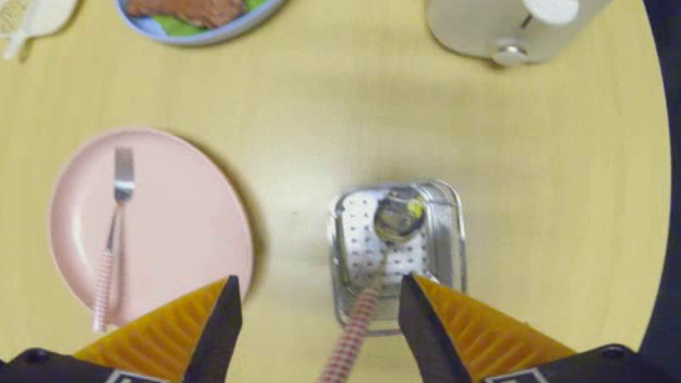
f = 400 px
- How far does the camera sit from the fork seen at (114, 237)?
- Roughly 0.324 metres.
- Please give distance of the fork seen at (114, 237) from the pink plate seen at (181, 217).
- Roughly 0.076 metres.
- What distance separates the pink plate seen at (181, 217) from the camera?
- Roughly 0.322 metres.
